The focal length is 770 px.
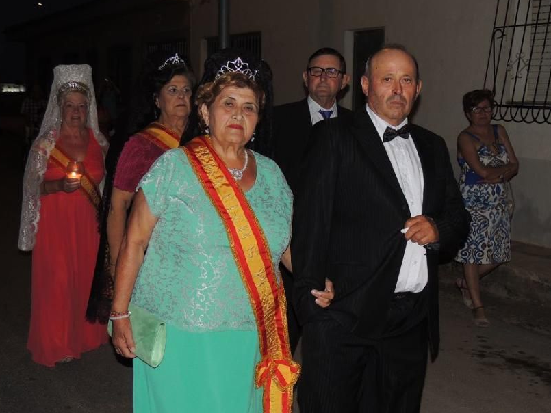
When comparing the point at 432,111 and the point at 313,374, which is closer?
the point at 313,374

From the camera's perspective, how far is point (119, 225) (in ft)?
14.2

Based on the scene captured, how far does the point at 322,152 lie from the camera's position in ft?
10.8

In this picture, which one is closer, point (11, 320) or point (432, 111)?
point (11, 320)

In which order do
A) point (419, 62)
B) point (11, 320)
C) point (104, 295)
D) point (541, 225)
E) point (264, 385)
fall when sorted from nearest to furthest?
point (264, 385), point (104, 295), point (11, 320), point (541, 225), point (419, 62)

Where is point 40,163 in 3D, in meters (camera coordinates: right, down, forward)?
(-1.71, -0.32, 5.65)

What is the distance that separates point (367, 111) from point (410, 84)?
22cm

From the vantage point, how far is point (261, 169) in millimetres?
3277

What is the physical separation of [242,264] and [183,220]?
29 centimetres

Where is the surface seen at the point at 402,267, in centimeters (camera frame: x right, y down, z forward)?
(55, 26, 333)

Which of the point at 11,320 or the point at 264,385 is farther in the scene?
the point at 11,320

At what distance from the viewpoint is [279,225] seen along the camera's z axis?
3.20 meters

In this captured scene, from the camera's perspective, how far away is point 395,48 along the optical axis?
3.35 metres

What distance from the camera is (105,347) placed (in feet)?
19.4

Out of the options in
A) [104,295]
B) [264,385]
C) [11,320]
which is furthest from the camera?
[11,320]

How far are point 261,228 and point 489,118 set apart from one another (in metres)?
4.20

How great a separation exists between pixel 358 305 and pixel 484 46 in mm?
6733

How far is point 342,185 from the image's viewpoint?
3297 mm

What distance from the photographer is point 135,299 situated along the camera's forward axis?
3180 mm

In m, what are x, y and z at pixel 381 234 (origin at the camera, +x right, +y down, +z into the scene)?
(0.45, 0.12, 3.24)

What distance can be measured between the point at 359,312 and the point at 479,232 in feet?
11.9

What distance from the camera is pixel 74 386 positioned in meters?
5.13

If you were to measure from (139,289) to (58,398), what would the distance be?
216 cm
